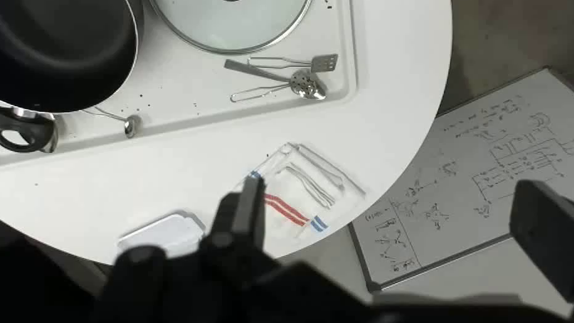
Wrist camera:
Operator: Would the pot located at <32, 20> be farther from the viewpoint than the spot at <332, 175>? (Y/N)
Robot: N.
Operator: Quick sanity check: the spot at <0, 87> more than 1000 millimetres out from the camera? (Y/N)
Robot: N.
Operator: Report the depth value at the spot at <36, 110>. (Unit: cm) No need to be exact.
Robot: 61
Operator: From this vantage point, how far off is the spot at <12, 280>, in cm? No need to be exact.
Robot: 162
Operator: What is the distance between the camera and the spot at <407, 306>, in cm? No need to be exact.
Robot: 10
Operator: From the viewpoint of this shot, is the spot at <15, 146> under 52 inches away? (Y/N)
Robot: Y.
